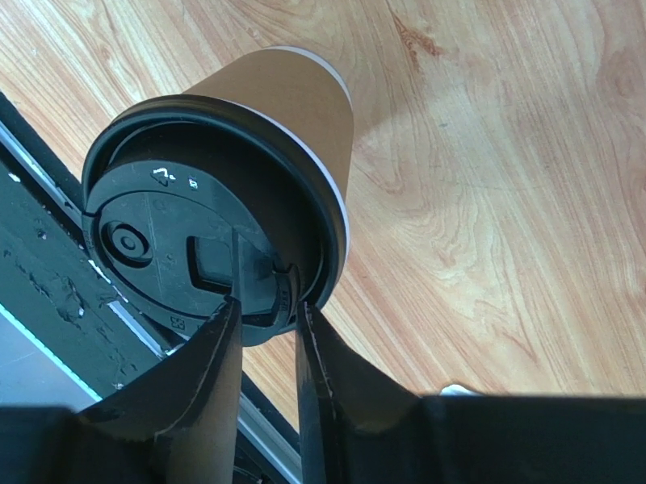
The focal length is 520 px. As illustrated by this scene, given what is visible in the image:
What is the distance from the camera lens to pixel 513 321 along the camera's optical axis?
289mm

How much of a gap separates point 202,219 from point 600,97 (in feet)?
0.534

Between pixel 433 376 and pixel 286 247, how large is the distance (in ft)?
0.718

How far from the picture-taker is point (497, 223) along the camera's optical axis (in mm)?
254

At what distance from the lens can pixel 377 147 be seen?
0.797 ft

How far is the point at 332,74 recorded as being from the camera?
21.6 cm

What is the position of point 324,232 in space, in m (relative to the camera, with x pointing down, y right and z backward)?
(-0.003, 0.000, -0.152)

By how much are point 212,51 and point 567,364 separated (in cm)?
24.8

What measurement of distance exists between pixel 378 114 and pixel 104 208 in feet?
0.428

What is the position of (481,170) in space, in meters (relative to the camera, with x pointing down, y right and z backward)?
(-0.032, 0.070, -0.240)

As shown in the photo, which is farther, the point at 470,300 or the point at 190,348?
the point at 470,300

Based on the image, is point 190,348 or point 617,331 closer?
point 190,348

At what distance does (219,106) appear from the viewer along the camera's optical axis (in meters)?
0.140

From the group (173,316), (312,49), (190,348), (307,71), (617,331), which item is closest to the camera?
(190,348)

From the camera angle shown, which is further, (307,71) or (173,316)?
(307,71)

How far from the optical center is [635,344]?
28.1 centimetres

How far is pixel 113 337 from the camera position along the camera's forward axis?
37.8 cm

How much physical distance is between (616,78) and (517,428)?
21.0 cm

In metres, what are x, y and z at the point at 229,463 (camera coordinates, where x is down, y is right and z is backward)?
(0.053, -0.022, -0.122)

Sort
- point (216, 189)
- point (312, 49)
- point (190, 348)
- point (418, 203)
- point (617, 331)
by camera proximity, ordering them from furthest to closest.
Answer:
point (617, 331), point (418, 203), point (312, 49), point (216, 189), point (190, 348)

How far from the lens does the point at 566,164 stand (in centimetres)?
23.0

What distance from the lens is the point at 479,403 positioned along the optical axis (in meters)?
0.035
